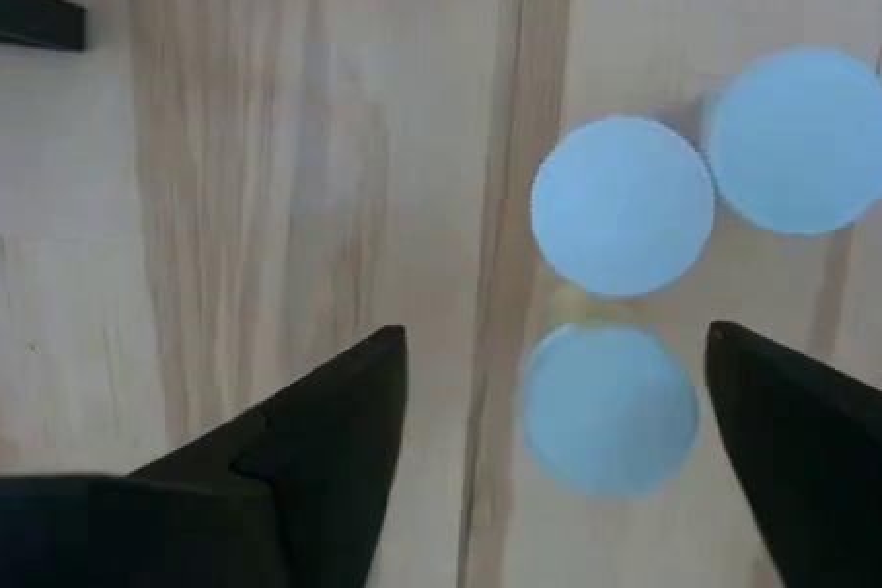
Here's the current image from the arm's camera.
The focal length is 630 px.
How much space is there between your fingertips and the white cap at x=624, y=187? Approx. 34mm.
